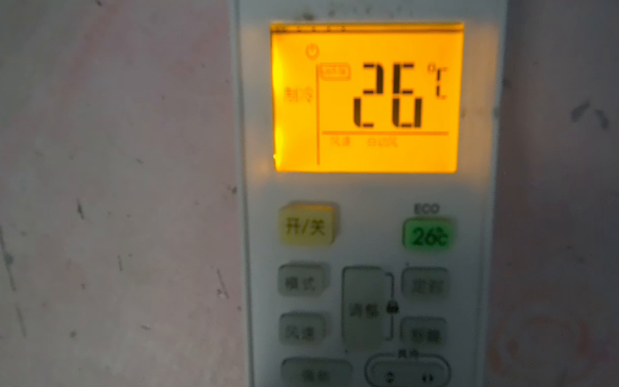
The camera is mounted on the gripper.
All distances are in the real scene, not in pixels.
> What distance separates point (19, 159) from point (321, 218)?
They're about 8.8 centimeters apart.
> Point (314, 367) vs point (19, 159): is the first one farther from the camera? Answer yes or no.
no
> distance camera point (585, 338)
Close to 7.9 centimeters.
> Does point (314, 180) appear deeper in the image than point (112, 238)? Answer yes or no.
no
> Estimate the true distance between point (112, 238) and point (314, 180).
Roughly 6.5 centimeters.
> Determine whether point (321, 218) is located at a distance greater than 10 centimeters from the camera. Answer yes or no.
no
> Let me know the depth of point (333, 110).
Approximately 7.0 centimeters.
